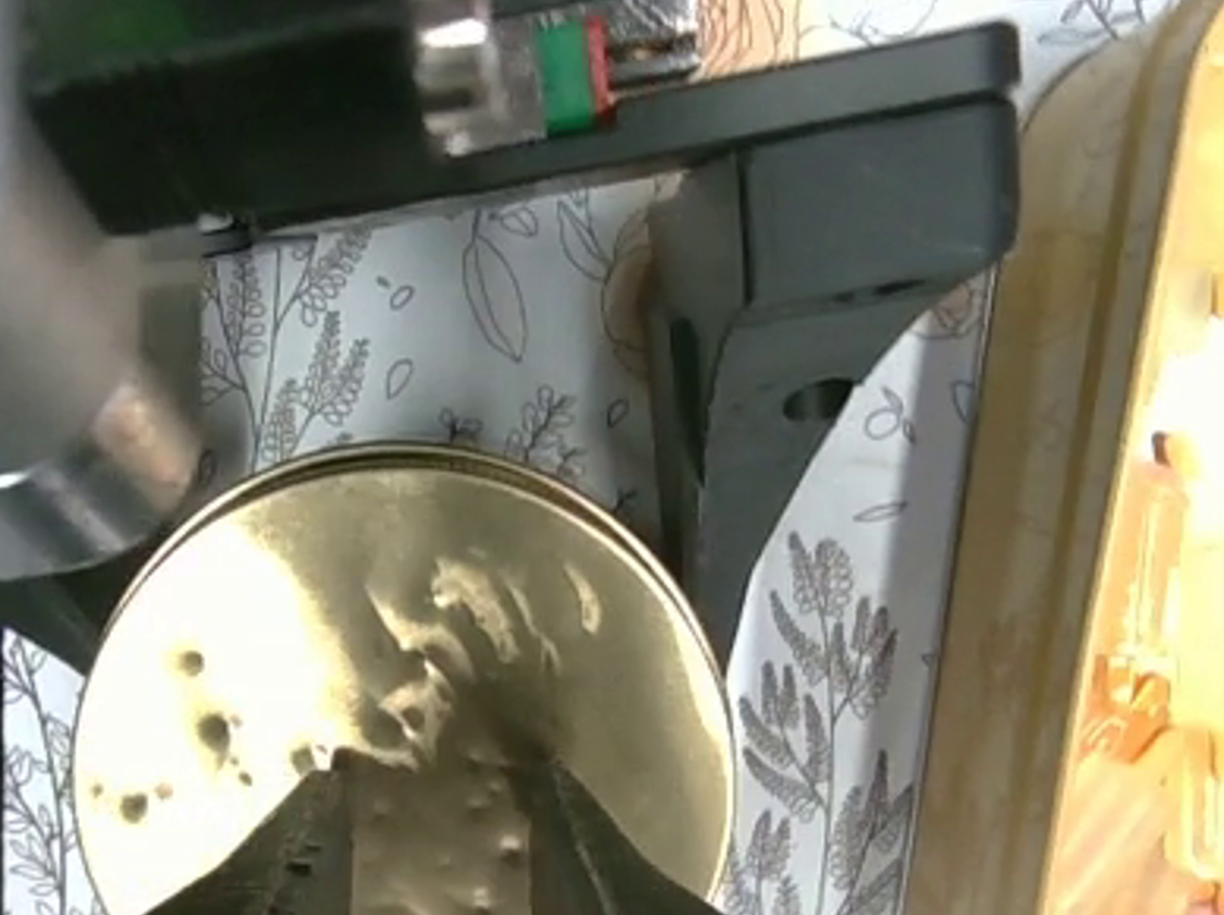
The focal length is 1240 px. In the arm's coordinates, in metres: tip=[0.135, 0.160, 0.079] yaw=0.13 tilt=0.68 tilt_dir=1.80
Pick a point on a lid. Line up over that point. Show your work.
Lid: pixel (234, 705)
Spot straight below the gripper: (439, 798)
Offset right in the picture ≈ -0.025 m
Offset up in the picture ≈ 0.011 m
Picture right, in the arm's axes = (cos(yaw), sin(yaw)) = (cos(0.13), sin(0.13)) = (0.992, 0.130)
Picture up, in the arm's axes = (-sin(yaw), cos(yaw)) = (-0.130, 0.992)
Move = offset right * picture right + offset up * picture up = -0.025 * (0.992, 0.130) + 0.011 * (-0.130, 0.992) = (-0.026, 0.008) m
New position = tip + move = (0.135, 0.160) + (-0.026, 0.008) = (0.109, 0.168) m
Length of the move = sqrt((-0.026)^2 + 0.008^2) = 0.027 m
Lined up before the move (within 0.02 m)? 0.027 >= 0.02, so no
